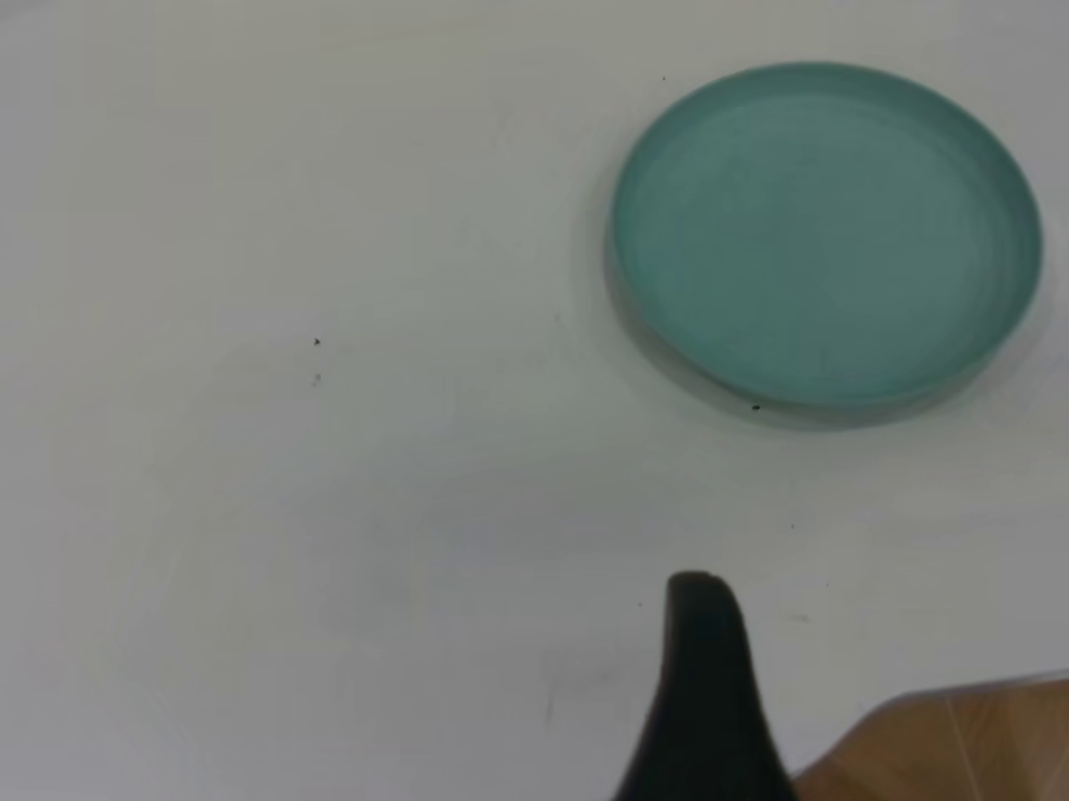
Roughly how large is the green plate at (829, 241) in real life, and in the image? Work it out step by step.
Real size ≈ 20.2 cm
Opposite edges: (616, 200), (1038, 270)
Size in the image = √((1038 - 616)² + (270 - 200)²) = 428 px
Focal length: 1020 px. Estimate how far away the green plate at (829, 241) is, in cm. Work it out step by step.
Distance = focal length × real size / size in the image = 1020 × 20.2 / 428 = 48.1 cm
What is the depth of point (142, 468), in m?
0.478
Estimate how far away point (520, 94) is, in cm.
56.6
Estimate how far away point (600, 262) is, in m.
0.514
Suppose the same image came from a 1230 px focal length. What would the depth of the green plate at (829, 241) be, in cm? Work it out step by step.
Distance = focal length × real size / size in the image = 1230 × 20.2 / 428 = 58.1 cm
